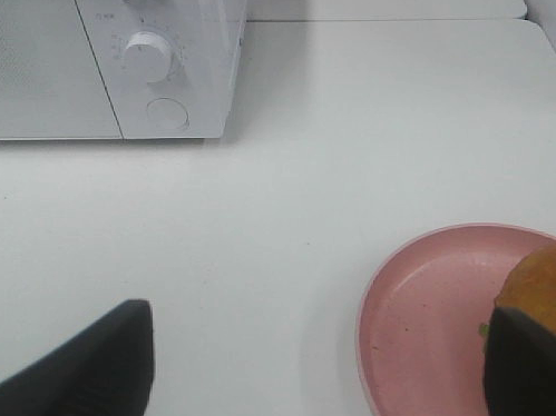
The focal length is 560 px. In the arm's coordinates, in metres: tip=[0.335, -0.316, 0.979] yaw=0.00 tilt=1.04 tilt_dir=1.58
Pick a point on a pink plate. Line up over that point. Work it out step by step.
Pink plate: at (426, 340)
Where the gripper would land: below the image
Error right in the image ≈ 0.075 m
Error up in the image ≈ 0.114 m
Image right, in the arm's axes = (cos(yaw), sin(yaw)) = (cos(0.00), sin(0.00)) = (1.000, 0.000)
Image up, in the arm's axes = (-sin(yaw), cos(yaw)) = (0.000, 1.000)
Move = error right × image right + error up × image up = 0.075 × (1.000, 0.000) + 0.114 × (0.000, 1.000) = (0.075, 0.114) m
Goal = tip + move = (0.335, -0.316) + (0.075, 0.114) = (0.410, -0.202) m
Length of the move = √(0.075² + 0.114²) = 0.136 m
Lined up before the move (within 0.02 m)? 0.136 ≥ 0.02, so no
